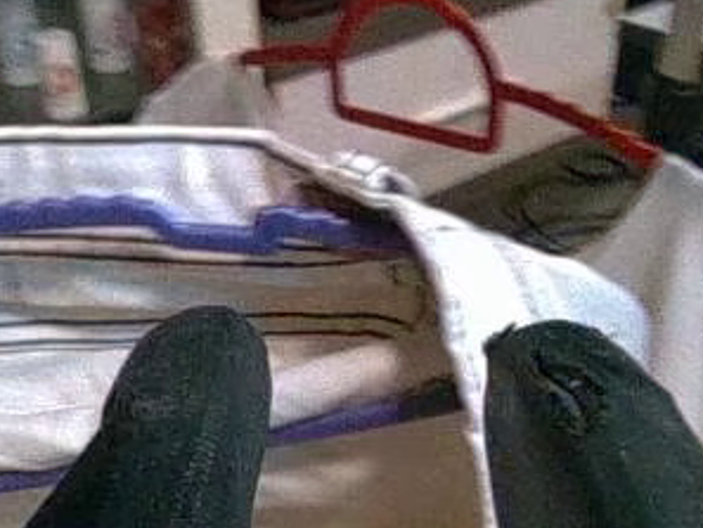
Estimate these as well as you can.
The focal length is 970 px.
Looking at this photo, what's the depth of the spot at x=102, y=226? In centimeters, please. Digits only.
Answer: 23.0
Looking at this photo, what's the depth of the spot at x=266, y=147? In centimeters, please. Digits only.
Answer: 23.6
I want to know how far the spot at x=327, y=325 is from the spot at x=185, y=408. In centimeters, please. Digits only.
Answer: 17.5
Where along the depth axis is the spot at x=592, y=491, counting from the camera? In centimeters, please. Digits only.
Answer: 7.2
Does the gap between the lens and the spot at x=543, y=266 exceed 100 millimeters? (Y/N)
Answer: Y
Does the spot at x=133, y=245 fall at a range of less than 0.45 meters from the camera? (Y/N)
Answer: Y
